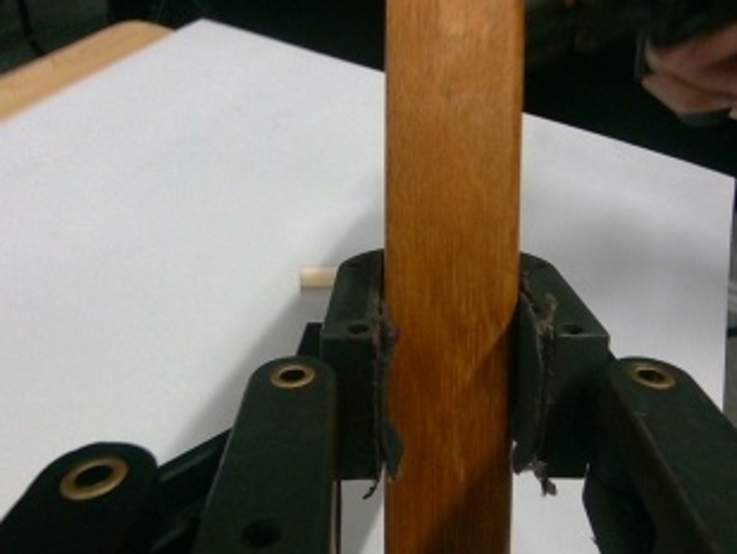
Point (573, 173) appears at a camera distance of 37.9 cm.
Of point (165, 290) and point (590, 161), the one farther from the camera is point (590, 161).
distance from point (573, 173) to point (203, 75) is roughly 31.6 cm
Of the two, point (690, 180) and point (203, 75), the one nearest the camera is point (690, 180).
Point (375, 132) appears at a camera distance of 40.2 cm.
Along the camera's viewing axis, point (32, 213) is 32.9 cm out.
